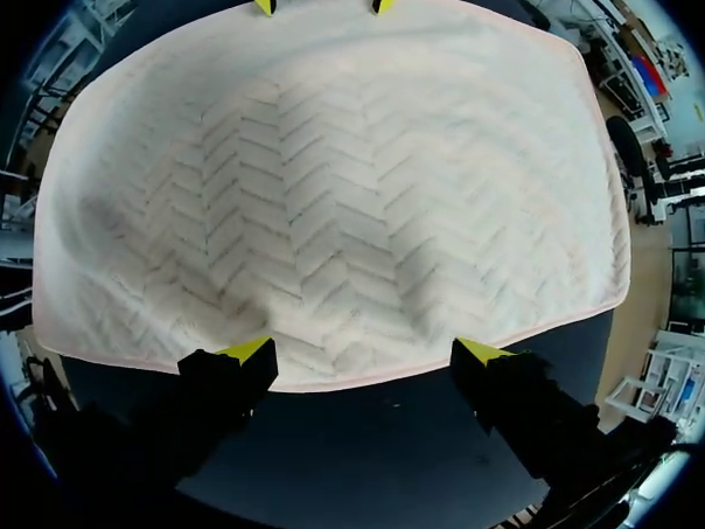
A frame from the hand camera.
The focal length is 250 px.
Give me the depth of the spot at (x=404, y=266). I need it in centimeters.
13.3 centimeters.

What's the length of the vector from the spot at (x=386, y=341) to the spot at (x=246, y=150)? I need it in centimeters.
13.9 centimeters.

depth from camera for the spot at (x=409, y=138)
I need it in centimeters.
13.5 centimeters.

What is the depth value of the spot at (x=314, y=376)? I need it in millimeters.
122 millimeters.

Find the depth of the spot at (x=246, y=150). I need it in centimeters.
12.9 centimeters.

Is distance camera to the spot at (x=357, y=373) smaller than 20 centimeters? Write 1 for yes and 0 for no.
1

